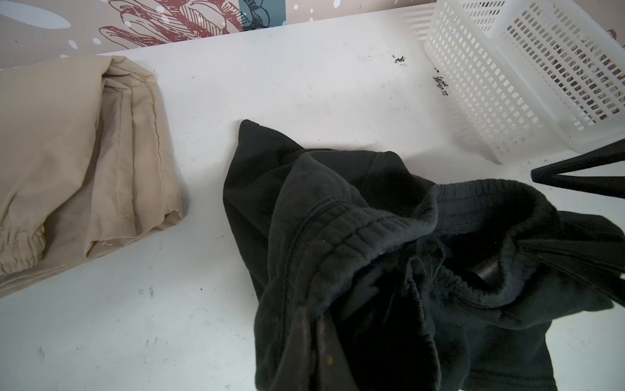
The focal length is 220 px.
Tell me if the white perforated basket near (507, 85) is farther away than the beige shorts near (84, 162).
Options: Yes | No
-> Yes
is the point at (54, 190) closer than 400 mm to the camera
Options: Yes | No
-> Yes
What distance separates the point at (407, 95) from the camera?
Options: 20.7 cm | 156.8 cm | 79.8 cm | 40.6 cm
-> 40.6 cm
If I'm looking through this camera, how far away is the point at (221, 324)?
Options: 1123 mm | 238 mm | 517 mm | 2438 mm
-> 238 mm
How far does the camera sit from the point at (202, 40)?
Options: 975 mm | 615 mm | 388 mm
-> 388 mm
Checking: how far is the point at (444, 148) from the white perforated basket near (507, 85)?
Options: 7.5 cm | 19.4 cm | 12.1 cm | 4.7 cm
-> 12.1 cm
